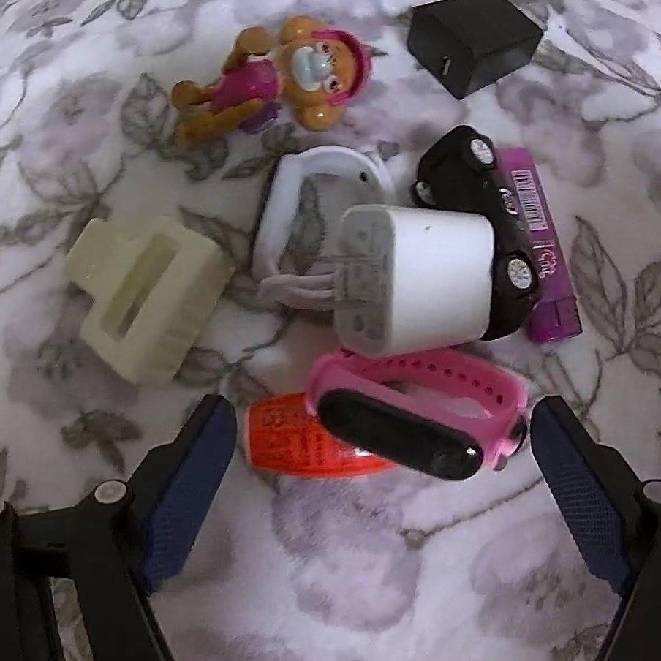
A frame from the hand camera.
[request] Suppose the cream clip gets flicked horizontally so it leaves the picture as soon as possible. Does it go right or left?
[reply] Left.
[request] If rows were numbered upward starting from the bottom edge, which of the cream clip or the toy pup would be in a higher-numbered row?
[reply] The toy pup.
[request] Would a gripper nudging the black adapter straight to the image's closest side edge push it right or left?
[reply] Right.
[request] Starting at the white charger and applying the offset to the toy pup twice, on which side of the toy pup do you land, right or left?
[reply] Left.
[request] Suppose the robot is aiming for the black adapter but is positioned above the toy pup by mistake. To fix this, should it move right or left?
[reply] Right.
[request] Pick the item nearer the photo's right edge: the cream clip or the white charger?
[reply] The white charger.
